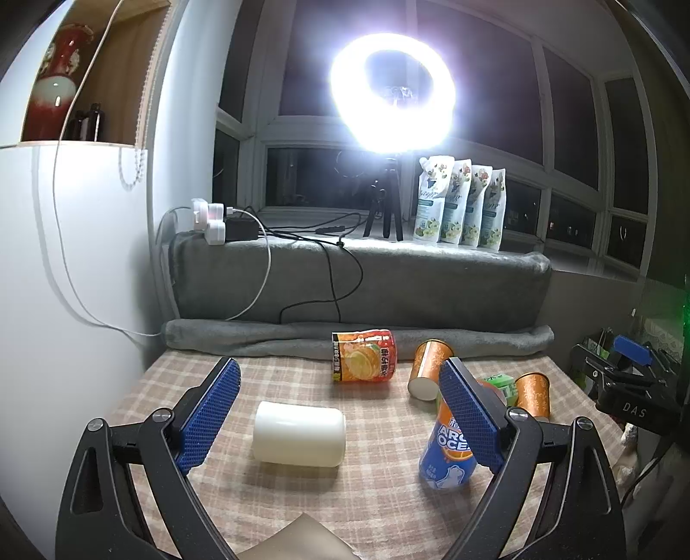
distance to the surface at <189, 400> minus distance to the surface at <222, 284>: -39.4 cm
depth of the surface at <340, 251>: 45.7 cm
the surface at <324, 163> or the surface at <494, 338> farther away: the surface at <324, 163>
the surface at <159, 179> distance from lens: 42.4 cm
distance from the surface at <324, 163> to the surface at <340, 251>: 85.3 cm
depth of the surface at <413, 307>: 49.5 cm
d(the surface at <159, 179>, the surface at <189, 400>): 54.2 cm
